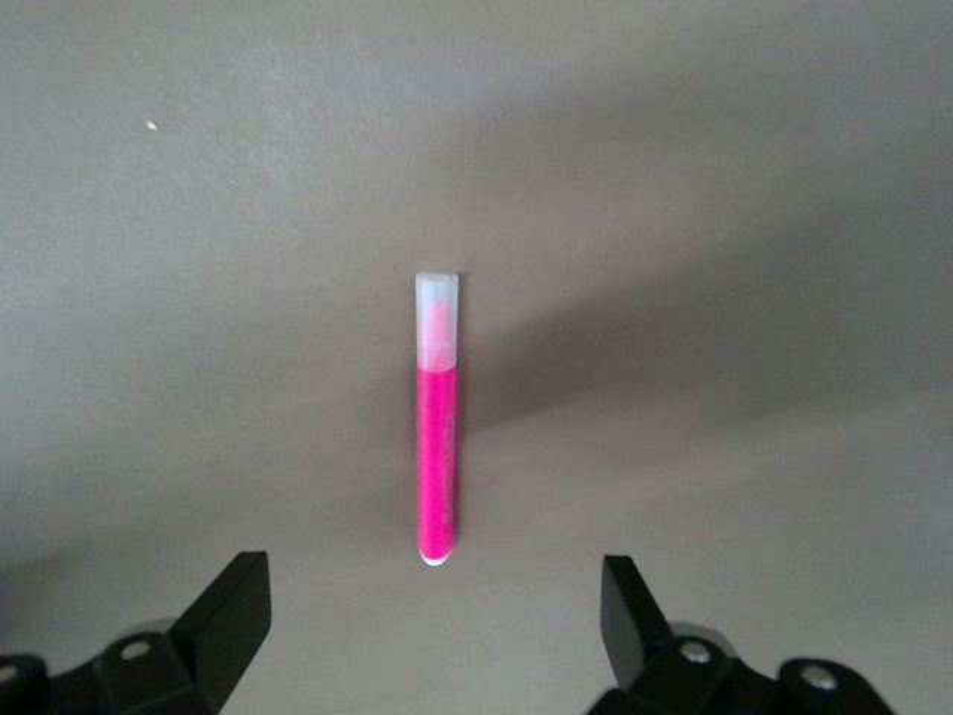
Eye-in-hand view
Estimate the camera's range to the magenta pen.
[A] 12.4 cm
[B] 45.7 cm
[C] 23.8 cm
C
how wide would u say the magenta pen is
1.7 cm
